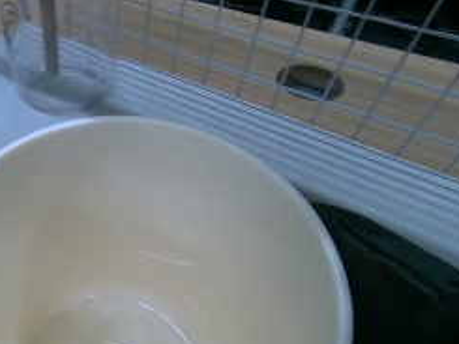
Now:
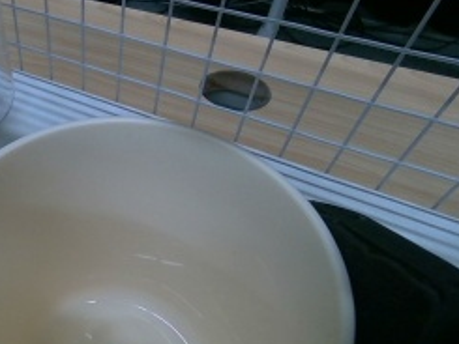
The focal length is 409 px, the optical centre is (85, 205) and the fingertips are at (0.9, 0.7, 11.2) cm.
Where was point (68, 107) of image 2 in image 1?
[161, 87]
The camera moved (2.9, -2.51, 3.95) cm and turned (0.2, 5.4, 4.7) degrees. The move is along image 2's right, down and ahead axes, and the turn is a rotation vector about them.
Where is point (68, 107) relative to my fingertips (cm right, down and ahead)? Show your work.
Same point in image 1: (161, 87)
Lens distortion: small
With the camera's turn undone = (161, 87) rotated by (-0.2, -5.4, -4.7) degrees = (112, 86)
Disparity in x = 112 - 68 = 44 px
Pixels from centre = 112 - 85 = 27 px
Depth = (focal length * move right - pixels from centre * move ahead) / disparity = (409 * 2.9 - 27 * 3.95) / 44 = (1186.1 - 106.65) / 44 = 1079.45 / 44 = 24.5 cm
Right of the camera = (x - centre x) * depth / focal length = (68 - 85) * 24.5 / 409 = -1.0 cm
Down from the camera = (y - centre y) * depth / focal length = (107 - 205) * 24.5 / 409 = -5.9 cm
Offset = (right, down, depth) - fingertips = (-1.0, -5.9, 24.5) - (0.9, 0.7, 11.2) = (-1.9, -6.6, 13.3) cm
Would the fingertips close on that exact spot? no
